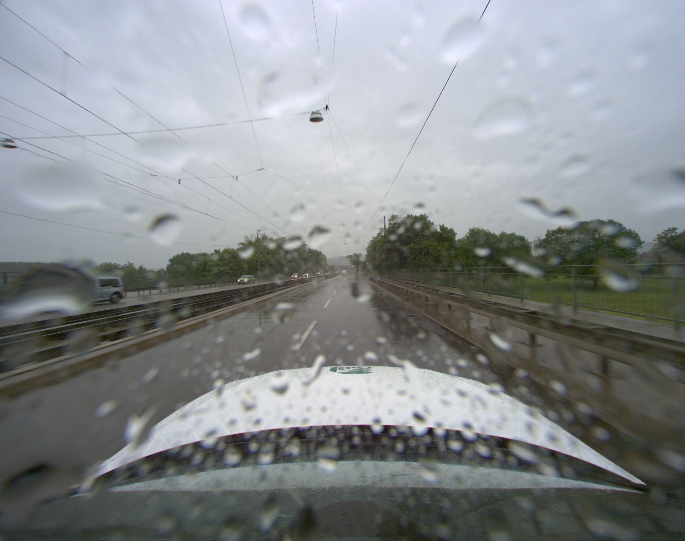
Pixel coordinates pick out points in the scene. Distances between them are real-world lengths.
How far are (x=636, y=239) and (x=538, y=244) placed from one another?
15.1 m

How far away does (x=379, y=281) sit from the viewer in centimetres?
3009

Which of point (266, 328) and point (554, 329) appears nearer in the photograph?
point (554, 329)

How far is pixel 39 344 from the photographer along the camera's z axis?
5.71 metres

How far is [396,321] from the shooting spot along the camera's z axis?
7588mm

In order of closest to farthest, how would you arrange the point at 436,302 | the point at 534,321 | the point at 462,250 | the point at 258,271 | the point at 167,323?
the point at 534,321 < the point at 167,323 < the point at 436,302 < the point at 462,250 < the point at 258,271

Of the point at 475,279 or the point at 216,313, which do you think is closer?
the point at 216,313

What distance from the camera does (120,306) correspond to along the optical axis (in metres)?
12.0

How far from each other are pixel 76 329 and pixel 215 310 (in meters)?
3.51

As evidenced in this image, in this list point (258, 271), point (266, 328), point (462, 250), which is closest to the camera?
point (266, 328)

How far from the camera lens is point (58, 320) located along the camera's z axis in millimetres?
8903

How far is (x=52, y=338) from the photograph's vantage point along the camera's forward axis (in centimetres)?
610

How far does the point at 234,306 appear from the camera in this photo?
10633 mm

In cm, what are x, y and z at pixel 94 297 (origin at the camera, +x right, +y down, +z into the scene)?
(-1503, 170, 1522)

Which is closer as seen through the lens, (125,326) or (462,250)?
(125,326)

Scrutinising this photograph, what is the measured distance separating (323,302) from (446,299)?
5.84 m

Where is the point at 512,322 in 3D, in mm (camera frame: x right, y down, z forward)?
(3076, 987, 4760)

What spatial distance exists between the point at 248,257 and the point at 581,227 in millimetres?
74875

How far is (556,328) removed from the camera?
382cm

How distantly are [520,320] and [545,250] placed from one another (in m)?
69.2

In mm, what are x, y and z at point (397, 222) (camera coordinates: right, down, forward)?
(8422, -7557, 42613)

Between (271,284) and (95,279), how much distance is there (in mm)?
14302

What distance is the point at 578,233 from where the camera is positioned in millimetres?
54859
